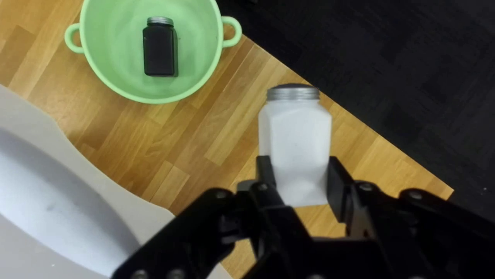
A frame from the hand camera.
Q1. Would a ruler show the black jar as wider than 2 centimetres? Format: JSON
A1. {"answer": true}

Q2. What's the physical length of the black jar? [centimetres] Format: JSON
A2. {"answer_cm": 6.9}

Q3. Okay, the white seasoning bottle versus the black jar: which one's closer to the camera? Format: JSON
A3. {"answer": "white seasoning bottle"}

